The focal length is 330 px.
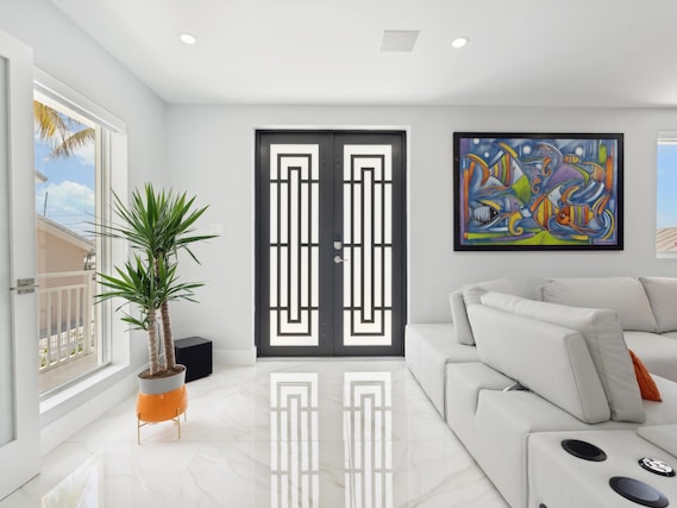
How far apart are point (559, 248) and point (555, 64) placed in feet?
5.76

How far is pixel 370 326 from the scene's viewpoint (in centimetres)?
359

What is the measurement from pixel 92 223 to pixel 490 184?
3541mm

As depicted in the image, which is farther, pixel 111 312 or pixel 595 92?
pixel 595 92

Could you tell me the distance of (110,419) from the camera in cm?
228

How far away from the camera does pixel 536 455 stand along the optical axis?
4.14 feet

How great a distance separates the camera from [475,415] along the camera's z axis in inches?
69.9

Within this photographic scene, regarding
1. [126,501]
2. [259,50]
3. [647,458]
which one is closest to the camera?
[647,458]

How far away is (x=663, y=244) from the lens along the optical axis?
11.9 ft

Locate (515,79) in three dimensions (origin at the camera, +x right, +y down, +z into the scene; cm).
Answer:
(153, -151, 287)

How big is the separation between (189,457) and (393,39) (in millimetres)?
2946

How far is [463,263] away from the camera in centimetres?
345

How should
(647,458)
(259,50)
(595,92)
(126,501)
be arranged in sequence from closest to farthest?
1. (647,458)
2. (126,501)
3. (259,50)
4. (595,92)

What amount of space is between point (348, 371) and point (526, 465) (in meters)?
1.94

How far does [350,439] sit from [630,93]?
12.9 feet

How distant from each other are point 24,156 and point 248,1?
58.5 inches

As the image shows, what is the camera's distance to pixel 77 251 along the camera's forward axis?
2895 millimetres

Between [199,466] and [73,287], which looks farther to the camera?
[73,287]

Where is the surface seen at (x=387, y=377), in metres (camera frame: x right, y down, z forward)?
(0.44, 1.13, 3.01)

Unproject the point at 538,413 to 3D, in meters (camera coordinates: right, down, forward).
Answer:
(0.86, 0.69, 1.44)

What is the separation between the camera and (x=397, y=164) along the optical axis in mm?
3564

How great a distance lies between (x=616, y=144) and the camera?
11.4ft

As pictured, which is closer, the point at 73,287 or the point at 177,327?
the point at 73,287
